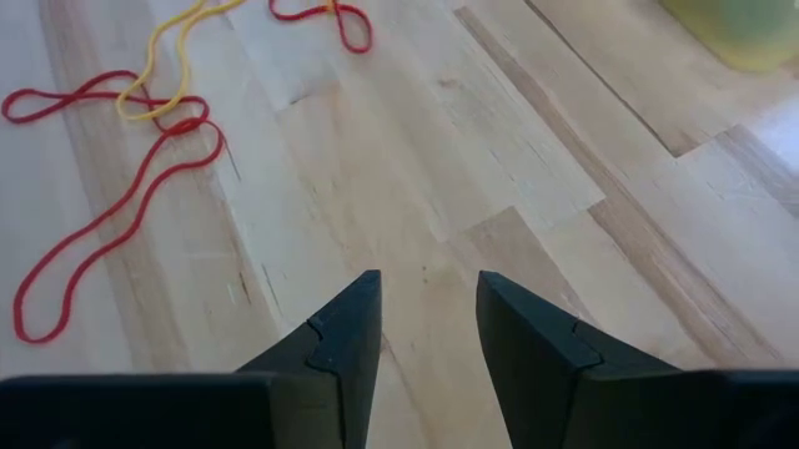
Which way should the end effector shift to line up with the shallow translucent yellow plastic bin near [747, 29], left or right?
right
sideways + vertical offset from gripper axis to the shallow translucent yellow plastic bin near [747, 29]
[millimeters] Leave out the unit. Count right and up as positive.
(194, 79)
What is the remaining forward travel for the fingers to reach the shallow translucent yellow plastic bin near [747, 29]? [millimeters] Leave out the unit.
167
